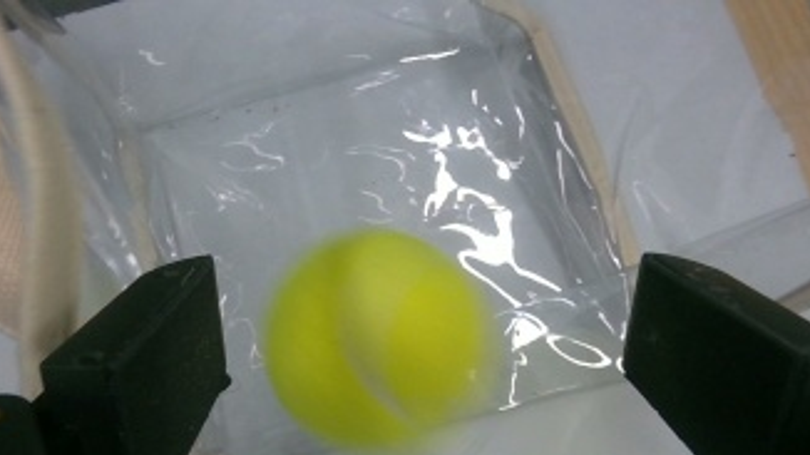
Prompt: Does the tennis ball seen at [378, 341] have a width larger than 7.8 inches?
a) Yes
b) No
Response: b)

